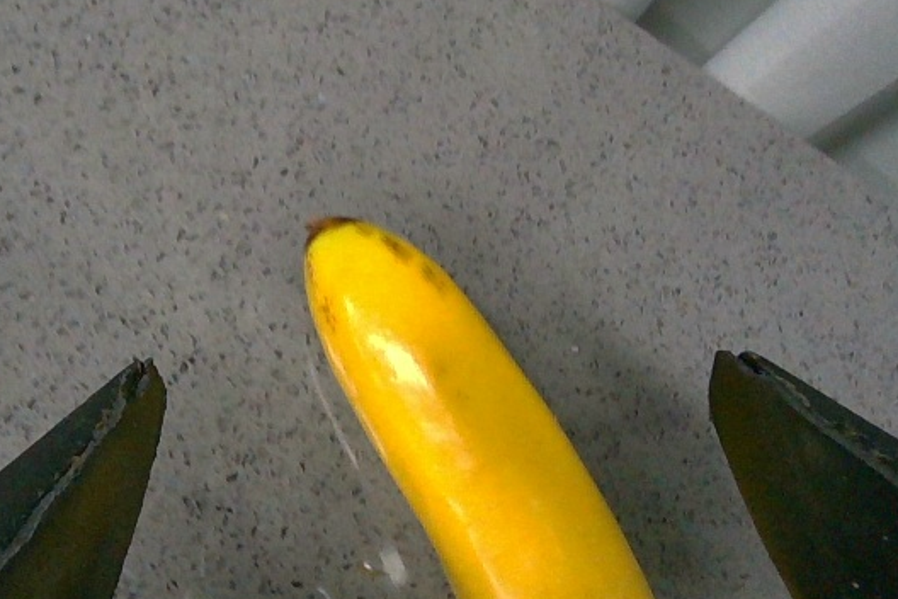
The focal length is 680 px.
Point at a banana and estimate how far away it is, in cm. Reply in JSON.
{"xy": [517, 519], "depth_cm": 13.3}
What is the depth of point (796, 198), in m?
0.228
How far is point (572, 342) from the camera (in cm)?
19.3
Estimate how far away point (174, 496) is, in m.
0.161
